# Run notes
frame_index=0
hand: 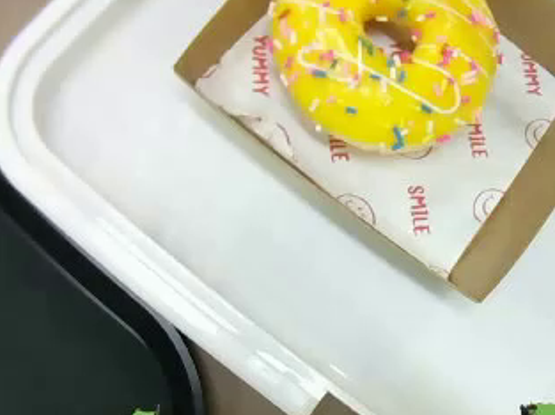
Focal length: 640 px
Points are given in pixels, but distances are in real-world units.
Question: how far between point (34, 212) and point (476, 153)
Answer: 18.4 cm

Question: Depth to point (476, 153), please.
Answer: 26.0 cm

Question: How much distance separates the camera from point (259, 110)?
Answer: 25.5 cm

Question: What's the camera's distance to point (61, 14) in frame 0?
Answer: 24.4 cm

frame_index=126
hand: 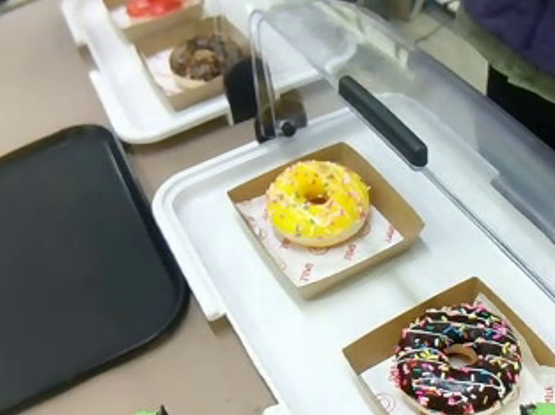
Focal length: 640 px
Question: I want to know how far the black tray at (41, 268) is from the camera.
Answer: 61.9 cm

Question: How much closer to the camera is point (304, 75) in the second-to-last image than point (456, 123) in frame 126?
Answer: 18.9 cm

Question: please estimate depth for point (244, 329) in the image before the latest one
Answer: 22.8 cm

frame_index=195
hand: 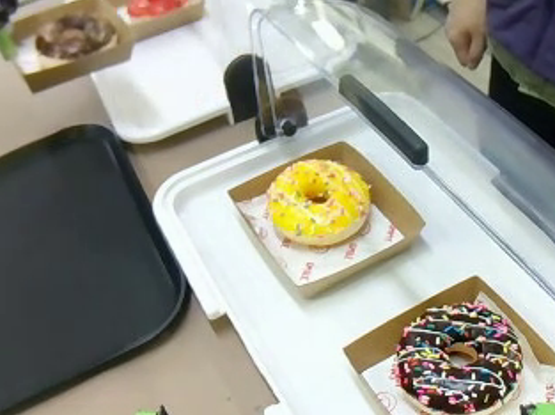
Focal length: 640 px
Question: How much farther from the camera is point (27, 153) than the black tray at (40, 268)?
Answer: 13.2 cm

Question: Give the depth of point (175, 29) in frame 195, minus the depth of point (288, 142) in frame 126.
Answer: 23.4 cm

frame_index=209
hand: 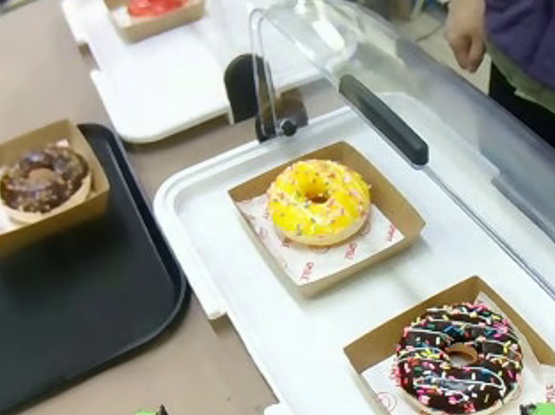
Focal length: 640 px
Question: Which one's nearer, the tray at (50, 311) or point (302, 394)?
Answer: point (302, 394)

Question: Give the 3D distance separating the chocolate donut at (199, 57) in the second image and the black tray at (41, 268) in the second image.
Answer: 33.5 cm

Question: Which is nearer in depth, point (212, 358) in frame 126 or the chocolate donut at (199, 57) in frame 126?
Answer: point (212, 358) in frame 126

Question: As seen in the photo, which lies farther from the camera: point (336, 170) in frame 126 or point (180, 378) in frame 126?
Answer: point (336, 170) in frame 126

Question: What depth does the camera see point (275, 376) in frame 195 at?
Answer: 48.6 cm

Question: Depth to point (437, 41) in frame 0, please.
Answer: 23.9 cm

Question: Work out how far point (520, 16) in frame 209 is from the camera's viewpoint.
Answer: 60.8 cm

